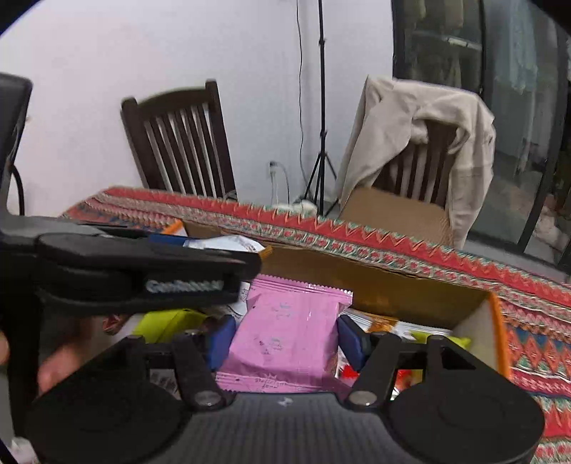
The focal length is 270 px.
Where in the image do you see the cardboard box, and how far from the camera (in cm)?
(392, 281), 21.1 cm

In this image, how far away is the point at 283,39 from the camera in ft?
3.28

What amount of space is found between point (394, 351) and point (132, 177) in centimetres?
81.1

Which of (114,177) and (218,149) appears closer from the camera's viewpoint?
(114,177)

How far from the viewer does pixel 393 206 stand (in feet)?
2.82

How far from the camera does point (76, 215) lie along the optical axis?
18.66 inches

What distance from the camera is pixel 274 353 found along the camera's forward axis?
120 mm

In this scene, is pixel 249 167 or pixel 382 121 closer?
pixel 382 121

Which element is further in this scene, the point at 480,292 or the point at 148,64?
the point at 148,64

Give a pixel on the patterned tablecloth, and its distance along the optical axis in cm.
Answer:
(463, 264), 30.2 cm

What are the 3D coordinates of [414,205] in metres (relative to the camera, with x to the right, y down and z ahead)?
(0.461, -0.190, 0.868)

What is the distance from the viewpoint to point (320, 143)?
147.6cm

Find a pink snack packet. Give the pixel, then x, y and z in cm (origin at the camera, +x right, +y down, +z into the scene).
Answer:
(286, 328), at (0.0, 3.6, 13.3)

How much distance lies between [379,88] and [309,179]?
923 mm

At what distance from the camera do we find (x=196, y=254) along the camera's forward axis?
3.96 inches

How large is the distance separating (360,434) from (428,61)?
7.972 feet

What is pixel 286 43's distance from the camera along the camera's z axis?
1.03m

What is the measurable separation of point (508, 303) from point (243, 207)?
42.4 cm

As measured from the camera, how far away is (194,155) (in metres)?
0.83

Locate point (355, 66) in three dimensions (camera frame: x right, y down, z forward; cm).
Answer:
(38.1, -105.6, 114.8)
